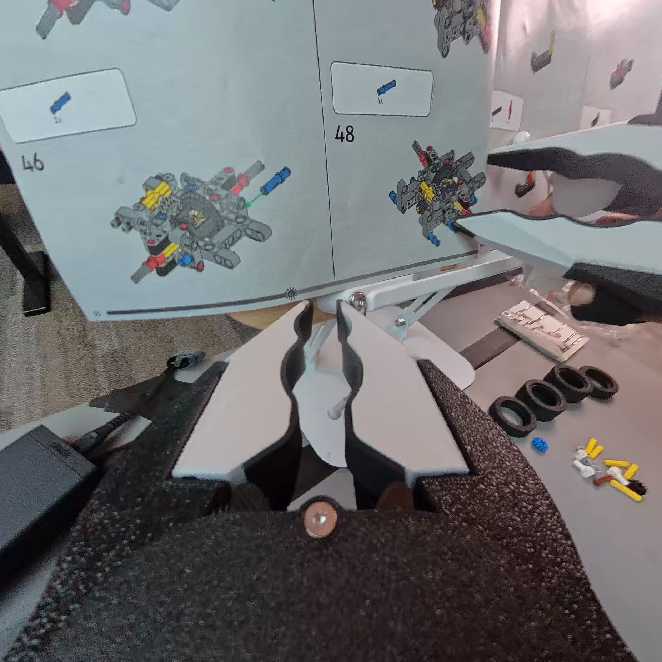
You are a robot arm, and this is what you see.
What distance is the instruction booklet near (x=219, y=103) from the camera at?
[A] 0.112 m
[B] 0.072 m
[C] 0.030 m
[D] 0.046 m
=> A
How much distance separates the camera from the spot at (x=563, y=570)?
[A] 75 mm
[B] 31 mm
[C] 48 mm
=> C
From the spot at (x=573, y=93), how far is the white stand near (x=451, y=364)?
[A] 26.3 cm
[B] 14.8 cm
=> A
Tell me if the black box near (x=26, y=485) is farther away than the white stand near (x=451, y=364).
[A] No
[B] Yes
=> A
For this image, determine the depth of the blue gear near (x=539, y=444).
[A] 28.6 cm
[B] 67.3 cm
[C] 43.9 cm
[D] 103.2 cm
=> A
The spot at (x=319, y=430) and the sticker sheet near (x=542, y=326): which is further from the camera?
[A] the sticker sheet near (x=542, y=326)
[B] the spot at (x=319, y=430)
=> A
